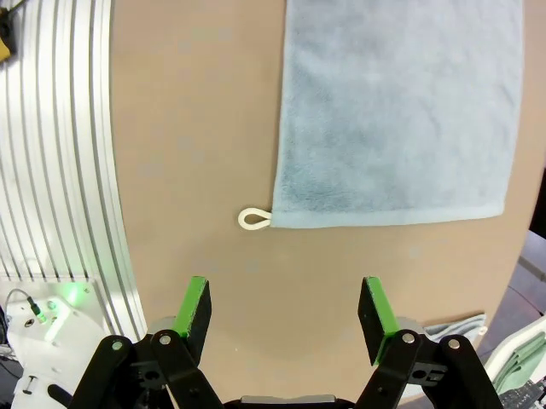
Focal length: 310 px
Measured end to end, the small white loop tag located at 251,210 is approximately 3.1 cm.
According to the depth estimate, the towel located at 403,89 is 27.5 cm from the camera.
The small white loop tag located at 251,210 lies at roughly 29.1 cm from the camera.
